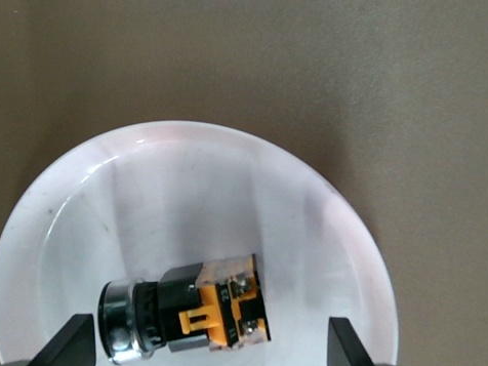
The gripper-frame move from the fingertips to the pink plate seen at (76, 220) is 6.8 centimetres to the left, 3.8 centimetres up and 3.0 centimetres forward.
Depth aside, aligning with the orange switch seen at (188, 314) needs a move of 0.9 centimetres to the left and 1.1 centimetres up.
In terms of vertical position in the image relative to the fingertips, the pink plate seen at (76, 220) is further up.
